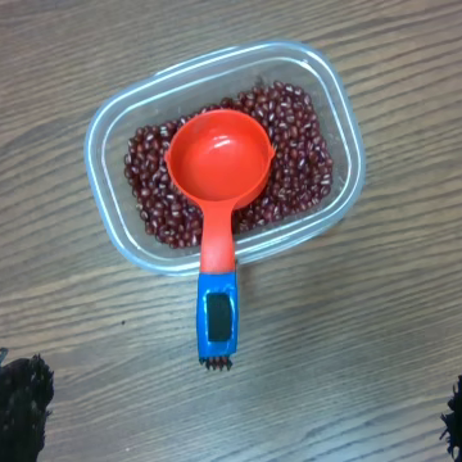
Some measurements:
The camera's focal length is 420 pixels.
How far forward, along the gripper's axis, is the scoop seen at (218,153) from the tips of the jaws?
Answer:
about 19.9 cm
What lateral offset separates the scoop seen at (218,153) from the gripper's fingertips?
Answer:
left 2.7 cm
